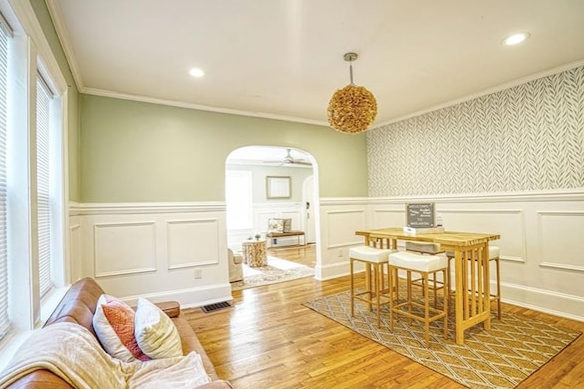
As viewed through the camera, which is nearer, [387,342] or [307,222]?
[387,342]

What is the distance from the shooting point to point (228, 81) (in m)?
3.21

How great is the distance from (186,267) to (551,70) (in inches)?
185

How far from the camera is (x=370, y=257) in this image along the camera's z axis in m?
3.00

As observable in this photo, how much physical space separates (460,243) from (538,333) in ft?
3.99

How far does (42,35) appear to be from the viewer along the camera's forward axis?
5.78 feet

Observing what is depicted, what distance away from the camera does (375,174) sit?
17.0 ft

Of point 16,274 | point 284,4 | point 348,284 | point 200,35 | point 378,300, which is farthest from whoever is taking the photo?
point 348,284

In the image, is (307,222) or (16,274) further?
(307,222)

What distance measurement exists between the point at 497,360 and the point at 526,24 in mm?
2573

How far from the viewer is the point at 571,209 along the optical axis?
2.91 metres

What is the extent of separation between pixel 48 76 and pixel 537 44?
3.84 m

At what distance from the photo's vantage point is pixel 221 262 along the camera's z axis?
4046mm

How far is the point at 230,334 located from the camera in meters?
2.94

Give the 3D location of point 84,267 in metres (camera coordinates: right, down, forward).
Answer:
(-2.27, 0.80, 3.34)

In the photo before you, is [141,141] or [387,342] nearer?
[387,342]

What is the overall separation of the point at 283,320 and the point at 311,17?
9.33 ft

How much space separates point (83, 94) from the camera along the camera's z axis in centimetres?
342

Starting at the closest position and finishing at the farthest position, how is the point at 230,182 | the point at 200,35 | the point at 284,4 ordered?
the point at 284,4
the point at 200,35
the point at 230,182

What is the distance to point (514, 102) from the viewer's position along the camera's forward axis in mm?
3343

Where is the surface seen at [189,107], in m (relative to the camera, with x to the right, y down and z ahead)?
(-1.34, -1.13, 3.93)

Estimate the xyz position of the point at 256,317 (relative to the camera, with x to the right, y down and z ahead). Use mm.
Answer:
(-397, 1371, 3337)

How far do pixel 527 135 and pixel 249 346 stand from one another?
369 centimetres
